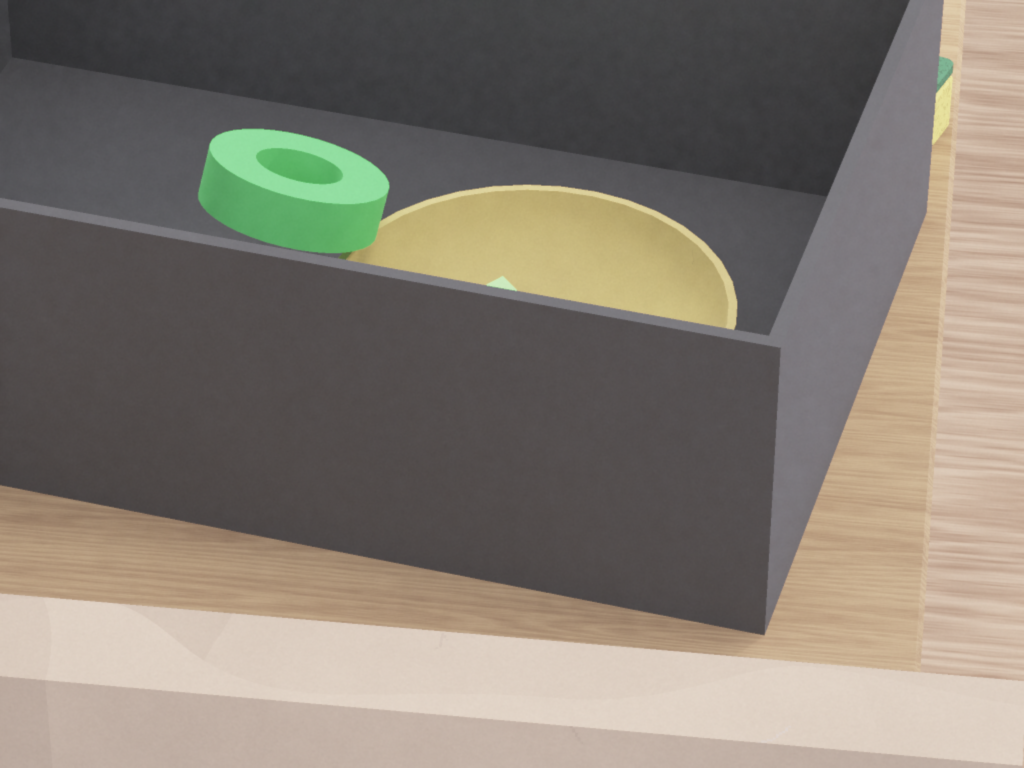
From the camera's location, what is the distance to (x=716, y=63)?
153.9 centimetres

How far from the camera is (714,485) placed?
1327mm

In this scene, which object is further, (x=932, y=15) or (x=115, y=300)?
(x=932, y=15)

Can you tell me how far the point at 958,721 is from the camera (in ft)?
2.099

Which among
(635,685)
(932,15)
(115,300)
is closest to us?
(635,685)

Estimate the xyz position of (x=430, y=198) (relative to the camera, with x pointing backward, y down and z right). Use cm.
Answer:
(-155.8, -7.1, -3.1)

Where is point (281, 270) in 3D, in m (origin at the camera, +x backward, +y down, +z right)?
(-1.327, -0.037, -0.075)

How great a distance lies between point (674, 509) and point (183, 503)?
0.178 m

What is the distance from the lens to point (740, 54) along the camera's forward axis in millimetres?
1534

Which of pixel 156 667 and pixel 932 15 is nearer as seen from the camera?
pixel 156 667

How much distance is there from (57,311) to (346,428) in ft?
0.346

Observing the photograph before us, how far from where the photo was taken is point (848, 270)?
139.3 centimetres

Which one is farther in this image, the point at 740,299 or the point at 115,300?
the point at 740,299

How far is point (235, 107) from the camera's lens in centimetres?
160.8

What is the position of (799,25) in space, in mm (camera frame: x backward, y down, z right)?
(-1519, -134, 108)

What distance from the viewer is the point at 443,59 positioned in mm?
1575

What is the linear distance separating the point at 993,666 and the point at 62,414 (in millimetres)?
1413

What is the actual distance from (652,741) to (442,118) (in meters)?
0.968

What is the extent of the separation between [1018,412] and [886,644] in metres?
1.598

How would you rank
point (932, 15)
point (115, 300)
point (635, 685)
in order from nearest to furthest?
point (635, 685), point (115, 300), point (932, 15)

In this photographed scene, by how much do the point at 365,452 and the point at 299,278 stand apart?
0.071 meters

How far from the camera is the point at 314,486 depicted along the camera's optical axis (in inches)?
54.26

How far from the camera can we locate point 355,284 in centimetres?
132.1
